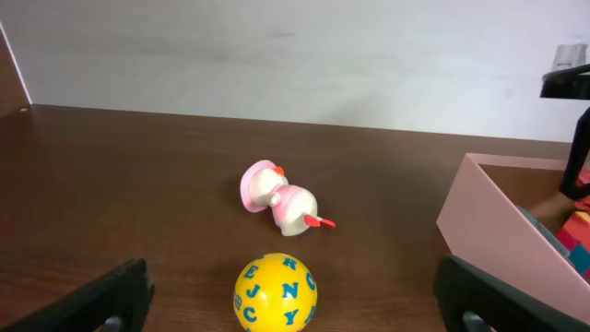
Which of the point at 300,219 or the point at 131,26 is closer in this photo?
the point at 300,219

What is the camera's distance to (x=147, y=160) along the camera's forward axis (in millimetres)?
462

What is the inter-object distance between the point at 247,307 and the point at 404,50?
0.518m

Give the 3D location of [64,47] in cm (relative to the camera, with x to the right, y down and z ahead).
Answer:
(-44.1, -22.7, 56.2)

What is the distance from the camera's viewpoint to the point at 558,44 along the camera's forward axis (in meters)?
0.539

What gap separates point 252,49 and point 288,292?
466 mm

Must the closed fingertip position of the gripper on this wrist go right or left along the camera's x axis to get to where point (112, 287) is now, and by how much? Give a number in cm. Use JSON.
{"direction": "left", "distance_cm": 4.6}

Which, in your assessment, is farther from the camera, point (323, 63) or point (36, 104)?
point (36, 104)

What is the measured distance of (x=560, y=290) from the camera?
20.1 centimetres

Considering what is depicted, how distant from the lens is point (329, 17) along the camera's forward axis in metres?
0.528

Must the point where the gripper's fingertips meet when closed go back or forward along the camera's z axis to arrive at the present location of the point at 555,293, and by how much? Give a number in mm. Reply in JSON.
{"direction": "forward", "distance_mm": 108}

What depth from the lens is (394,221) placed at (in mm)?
379

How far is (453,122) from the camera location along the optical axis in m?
0.621

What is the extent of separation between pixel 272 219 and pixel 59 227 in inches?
9.40

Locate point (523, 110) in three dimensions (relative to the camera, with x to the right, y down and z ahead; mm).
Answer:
(462, -115, 603)

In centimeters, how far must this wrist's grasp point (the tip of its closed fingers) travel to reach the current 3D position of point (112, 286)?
5.0

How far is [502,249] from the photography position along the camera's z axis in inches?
10.15

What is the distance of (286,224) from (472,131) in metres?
0.506

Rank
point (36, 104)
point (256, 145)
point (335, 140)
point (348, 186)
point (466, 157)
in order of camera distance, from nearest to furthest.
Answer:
point (466, 157)
point (348, 186)
point (256, 145)
point (335, 140)
point (36, 104)

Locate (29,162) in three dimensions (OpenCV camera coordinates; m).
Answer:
(-0.391, -0.006, 0.435)

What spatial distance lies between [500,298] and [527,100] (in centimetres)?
69.0

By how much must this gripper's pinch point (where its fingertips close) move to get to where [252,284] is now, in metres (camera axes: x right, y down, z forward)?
(-0.032, 0.055, 0.129)

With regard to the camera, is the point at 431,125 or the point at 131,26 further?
the point at 431,125

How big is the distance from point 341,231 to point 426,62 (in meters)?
0.391

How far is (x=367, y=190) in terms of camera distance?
434mm

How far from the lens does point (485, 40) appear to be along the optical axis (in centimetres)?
53.9

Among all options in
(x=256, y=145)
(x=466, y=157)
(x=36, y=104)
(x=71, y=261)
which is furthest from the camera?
(x=36, y=104)
